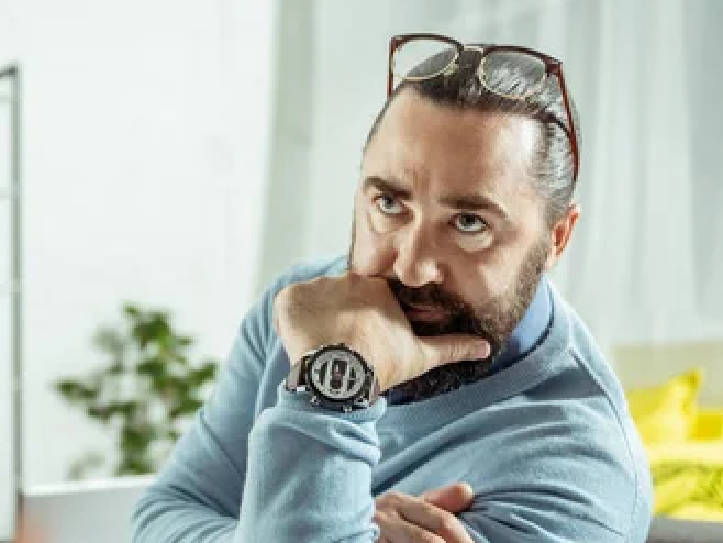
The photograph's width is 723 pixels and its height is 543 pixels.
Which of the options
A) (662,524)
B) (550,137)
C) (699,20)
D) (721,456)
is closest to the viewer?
(550,137)

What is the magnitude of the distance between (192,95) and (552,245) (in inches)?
196

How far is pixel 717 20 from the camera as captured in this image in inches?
122

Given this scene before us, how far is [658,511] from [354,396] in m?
1.81

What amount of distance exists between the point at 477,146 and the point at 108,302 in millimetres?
4729

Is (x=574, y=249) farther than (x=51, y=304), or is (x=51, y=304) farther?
(x=51, y=304)

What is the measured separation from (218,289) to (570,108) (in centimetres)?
484

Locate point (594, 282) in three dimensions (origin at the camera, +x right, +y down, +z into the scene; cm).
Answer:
(59, 3, 336)

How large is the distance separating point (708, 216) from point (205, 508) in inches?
81.6

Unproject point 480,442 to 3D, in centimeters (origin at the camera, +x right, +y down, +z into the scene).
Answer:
(10, 14, 107)

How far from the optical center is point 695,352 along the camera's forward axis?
10.3 ft

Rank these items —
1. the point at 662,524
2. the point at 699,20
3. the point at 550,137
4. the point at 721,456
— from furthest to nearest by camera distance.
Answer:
the point at 699,20
the point at 721,456
the point at 662,524
the point at 550,137

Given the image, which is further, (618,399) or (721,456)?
(721,456)

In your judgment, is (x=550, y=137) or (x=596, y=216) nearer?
(x=550, y=137)

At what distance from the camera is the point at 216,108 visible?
5971 mm

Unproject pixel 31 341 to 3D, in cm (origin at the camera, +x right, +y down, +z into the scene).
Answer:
(-139, 29, 539)

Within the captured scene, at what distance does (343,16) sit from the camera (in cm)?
429

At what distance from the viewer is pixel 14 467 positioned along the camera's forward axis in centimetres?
518

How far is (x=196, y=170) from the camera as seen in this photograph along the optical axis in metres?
5.92

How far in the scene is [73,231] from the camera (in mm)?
5542

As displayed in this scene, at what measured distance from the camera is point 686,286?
3.15 m

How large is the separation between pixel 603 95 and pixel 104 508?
1.72 m

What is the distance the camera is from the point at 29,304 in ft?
17.7
